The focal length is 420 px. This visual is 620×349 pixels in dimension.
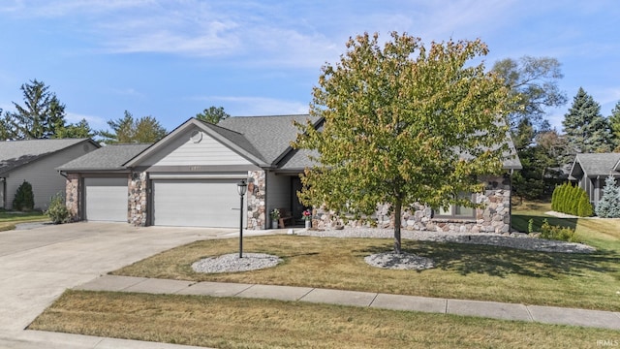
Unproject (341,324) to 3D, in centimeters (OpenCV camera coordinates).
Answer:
(48, 227, 643)

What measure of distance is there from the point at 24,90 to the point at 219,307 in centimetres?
6850

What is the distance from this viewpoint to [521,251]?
41.8 feet

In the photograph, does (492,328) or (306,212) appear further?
(306,212)

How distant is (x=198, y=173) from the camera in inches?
758

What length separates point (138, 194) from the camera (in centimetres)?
1989

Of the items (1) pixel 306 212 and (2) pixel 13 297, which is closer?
(2) pixel 13 297

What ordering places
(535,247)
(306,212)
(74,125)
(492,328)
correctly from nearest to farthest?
(492,328), (535,247), (306,212), (74,125)

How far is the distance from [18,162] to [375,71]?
96.4ft

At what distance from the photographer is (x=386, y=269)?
10125mm

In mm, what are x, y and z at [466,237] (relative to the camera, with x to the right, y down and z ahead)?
(5468, 2218, 14805)

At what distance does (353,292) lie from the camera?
8.30m

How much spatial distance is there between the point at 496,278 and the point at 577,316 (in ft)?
8.14

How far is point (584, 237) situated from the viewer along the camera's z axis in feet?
55.2

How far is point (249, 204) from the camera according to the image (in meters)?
18.3

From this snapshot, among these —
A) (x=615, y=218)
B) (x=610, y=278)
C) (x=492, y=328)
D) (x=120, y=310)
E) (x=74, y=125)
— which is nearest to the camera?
(x=492, y=328)

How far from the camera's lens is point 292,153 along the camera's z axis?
20.0 meters

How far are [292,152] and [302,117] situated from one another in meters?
4.14

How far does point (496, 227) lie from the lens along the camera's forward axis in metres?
16.1

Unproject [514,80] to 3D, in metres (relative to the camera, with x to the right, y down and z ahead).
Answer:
(20.53, -9.37, 42.44)

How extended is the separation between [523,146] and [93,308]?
40.9m

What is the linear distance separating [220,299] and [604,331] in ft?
20.3

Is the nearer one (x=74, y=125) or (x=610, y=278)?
(x=610, y=278)
